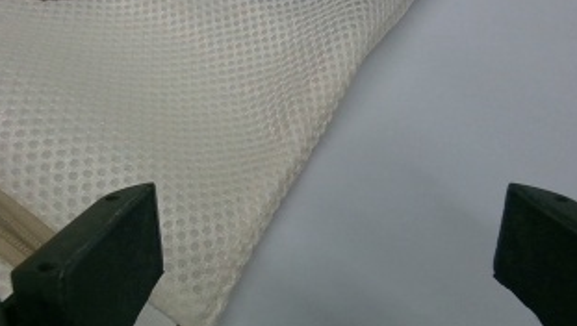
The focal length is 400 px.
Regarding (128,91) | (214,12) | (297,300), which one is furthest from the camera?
(214,12)

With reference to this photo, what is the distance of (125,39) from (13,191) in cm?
7.3

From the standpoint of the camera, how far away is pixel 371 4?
0.587 feet

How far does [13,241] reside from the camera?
0.11 m

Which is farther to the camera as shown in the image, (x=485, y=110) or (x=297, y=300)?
(x=485, y=110)

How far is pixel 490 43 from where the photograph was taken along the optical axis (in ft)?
0.70

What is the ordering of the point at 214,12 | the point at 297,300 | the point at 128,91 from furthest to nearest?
the point at 214,12 → the point at 128,91 → the point at 297,300

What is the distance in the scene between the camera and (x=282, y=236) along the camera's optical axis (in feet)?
0.44

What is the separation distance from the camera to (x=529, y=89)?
0.658 feet

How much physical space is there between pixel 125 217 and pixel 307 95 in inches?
3.81

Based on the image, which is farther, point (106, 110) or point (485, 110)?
point (485, 110)

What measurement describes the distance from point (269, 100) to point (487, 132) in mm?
98

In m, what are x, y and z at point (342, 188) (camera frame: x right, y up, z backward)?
(0.020, -0.009, -0.148)

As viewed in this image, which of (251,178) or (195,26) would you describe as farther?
(195,26)

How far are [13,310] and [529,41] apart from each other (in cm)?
25.4

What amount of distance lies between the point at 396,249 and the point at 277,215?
43 millimetres

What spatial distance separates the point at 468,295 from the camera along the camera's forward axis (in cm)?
13.6

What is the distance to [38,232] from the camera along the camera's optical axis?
0.11m

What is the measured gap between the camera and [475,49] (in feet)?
0.68

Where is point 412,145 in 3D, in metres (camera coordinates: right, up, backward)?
(0.051, 0.007, -0.166)

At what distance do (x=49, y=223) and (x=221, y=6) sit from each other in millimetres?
115

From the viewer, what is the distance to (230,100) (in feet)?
0.51

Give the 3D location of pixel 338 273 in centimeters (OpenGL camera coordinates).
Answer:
(1.6, -3.6, -13.1)
